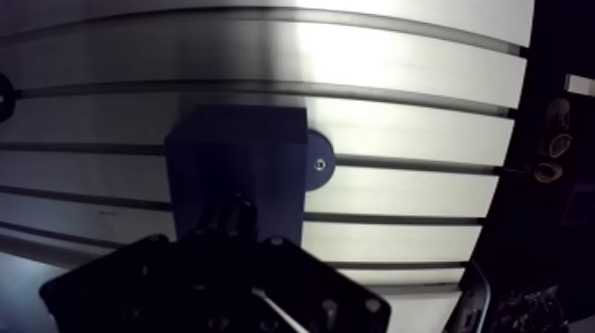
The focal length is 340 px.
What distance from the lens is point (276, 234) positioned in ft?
0.616

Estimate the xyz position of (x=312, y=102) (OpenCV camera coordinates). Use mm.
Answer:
(12, -49, 225)

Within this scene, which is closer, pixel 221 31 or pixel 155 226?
pixel 221 31

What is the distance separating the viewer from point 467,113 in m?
0.225

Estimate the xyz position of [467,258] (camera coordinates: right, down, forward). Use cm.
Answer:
(16.5, 7.8, 28.5)

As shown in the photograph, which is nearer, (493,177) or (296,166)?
(296,166)

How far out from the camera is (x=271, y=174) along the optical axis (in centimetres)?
17.3

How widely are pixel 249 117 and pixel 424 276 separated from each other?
0.221 m

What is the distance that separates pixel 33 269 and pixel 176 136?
300mm

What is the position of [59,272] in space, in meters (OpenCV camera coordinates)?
(-0.253, 0.104, 0.292)

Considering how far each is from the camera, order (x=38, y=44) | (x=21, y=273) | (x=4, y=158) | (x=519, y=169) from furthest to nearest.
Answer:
(x=519, y=169) → (x=21, y=273) → (x=4, y=158) → (x=38, y=44)

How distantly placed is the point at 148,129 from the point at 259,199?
0.116m

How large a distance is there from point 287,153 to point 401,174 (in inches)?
4.61

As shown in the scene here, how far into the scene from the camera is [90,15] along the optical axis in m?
0.194

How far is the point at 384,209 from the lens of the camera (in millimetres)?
262

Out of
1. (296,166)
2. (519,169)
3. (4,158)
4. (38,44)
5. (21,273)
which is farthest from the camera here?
(519,169)

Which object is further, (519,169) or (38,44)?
(519,169)

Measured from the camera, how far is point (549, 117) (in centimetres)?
112.9

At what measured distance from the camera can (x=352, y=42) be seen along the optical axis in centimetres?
20.6

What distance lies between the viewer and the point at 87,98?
0.224 meters

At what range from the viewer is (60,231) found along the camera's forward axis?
28.4cm

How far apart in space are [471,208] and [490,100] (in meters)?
0.094

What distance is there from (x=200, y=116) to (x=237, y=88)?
38 mm
